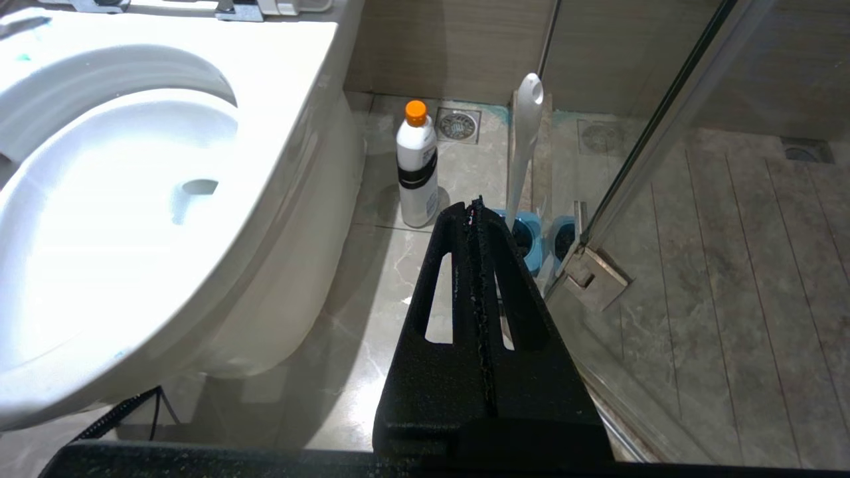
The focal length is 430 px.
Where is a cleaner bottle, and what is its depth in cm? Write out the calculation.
Pixel: (416, 169)
Edges: (396, 164), (437, 162)
Size in the image = √((437 - 396)² + (164 - 162)²) = 41 px
Actual size ≈ 6.9 cm
Depth = focal length × actual size / size in the image = 430 × 6.9 / 41 = 72.4 cm
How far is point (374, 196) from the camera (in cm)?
86.8
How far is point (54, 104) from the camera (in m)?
0.496
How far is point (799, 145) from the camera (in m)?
0.237
